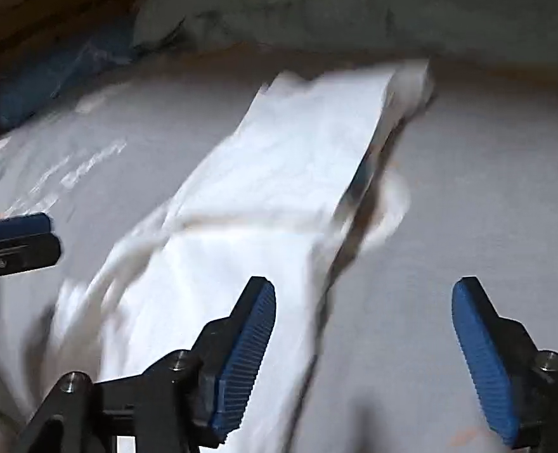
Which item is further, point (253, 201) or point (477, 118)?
point (477, 118)

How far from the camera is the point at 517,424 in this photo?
0.06 meters

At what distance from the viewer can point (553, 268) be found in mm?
208

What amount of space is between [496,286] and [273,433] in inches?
6.25

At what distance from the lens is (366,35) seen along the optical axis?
0.64m

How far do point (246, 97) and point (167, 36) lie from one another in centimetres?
49.5

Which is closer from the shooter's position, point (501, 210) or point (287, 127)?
point (501, 210)

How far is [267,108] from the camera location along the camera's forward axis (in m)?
0.43

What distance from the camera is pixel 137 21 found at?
884mm

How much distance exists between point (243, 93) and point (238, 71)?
0.371ft

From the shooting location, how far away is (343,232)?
25.7 centimetres

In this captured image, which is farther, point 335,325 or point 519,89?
point 519,89

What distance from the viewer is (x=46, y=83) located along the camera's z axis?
752mm

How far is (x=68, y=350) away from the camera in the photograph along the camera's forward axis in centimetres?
23.6

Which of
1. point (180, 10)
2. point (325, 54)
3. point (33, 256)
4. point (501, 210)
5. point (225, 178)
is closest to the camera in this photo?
point (33, 256)

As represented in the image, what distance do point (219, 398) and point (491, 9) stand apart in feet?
2.14

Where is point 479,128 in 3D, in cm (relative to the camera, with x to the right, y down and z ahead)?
(20.3, -9.9, 35.2)

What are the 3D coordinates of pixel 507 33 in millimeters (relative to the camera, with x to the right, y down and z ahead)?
(335, -292, 461)

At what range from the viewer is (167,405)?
6.9 centimetres

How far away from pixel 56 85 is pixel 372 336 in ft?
2.93

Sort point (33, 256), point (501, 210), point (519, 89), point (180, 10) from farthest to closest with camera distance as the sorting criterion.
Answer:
point (180, 10) → point (519, 89) → point (501, 210) → point (33, 256)

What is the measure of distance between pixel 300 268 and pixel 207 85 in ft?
1.57

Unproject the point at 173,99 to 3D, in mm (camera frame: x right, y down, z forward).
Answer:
(-175, -194, 585)
